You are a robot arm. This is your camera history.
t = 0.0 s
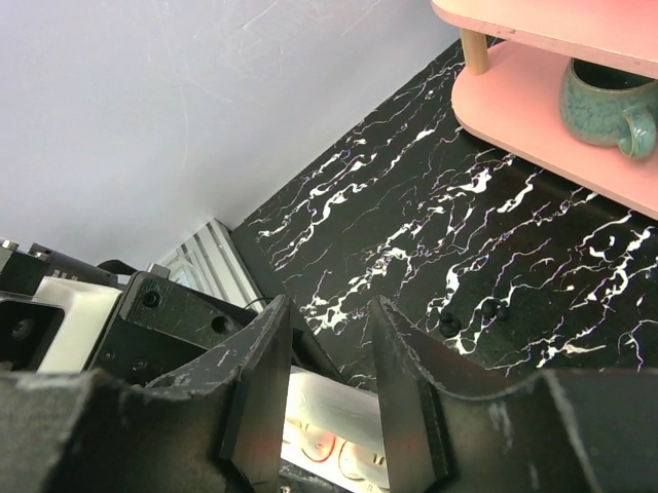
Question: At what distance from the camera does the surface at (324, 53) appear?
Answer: 0.605 meters

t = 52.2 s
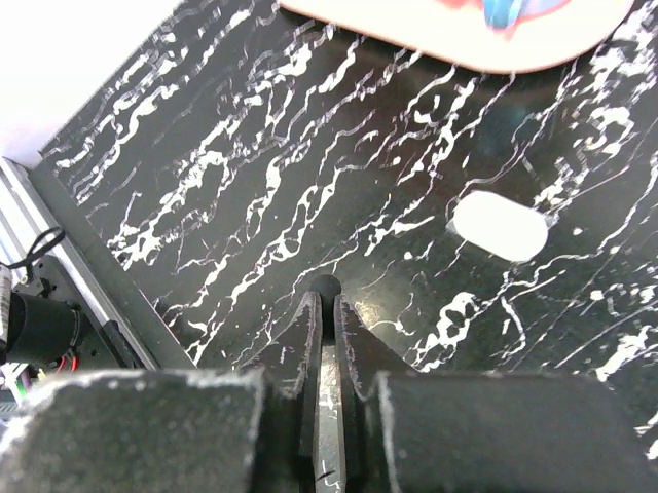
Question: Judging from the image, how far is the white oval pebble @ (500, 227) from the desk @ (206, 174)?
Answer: 0.295 meters

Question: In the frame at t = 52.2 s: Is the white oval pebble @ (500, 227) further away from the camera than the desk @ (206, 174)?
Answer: No

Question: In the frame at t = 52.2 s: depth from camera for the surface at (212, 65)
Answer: 0.479 meters

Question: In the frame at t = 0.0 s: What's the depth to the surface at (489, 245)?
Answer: 0.476 meters

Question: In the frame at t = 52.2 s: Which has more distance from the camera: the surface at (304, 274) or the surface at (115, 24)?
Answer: The surface at (115, 24)

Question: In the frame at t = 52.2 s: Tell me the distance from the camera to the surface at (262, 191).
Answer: 0.396 meters

